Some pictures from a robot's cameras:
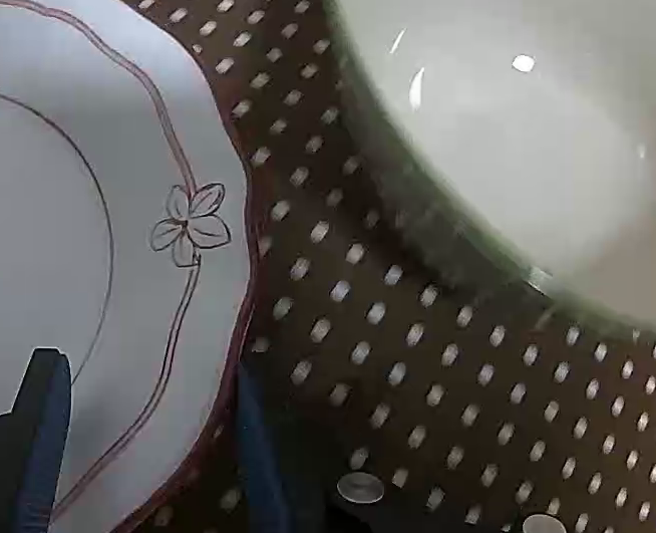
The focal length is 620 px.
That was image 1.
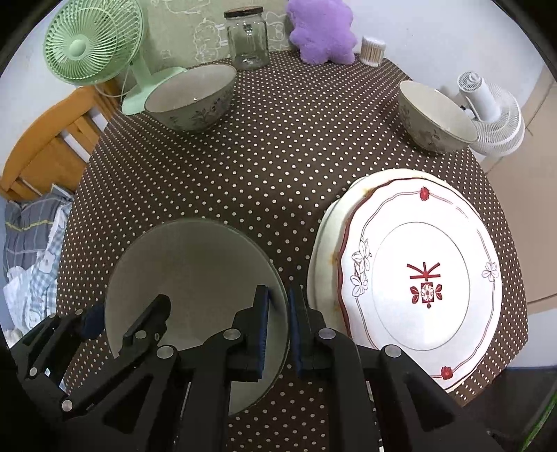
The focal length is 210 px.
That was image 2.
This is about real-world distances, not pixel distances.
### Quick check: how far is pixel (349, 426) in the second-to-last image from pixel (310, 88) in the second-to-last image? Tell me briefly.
Roughly 9.8 cm in a straight line.

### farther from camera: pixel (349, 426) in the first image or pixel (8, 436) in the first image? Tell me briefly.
Farther: pixel (349, 426) in the first image

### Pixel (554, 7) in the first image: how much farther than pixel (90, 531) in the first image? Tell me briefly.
5.4 cm more distance.

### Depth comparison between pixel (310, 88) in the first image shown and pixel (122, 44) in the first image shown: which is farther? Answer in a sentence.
Pixel (310, 88) in the first image shown is further away.

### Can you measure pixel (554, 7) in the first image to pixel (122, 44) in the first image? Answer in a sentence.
I'd say 12.1 cm.

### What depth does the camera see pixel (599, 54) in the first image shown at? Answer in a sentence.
The depth is 16.2 cm.

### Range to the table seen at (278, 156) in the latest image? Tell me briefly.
23.1 cm or so.

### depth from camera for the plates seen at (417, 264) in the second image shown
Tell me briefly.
Somewhere near 15.2 cm.

